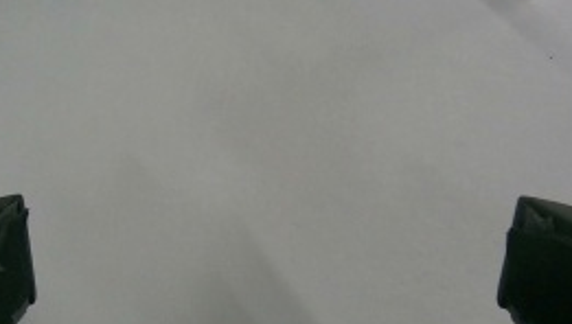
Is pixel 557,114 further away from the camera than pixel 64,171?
yes
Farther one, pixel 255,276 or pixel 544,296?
pixel 255,276
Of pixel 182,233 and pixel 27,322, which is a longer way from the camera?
pixel 182,233
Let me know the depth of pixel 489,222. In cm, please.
18.2 centimetres
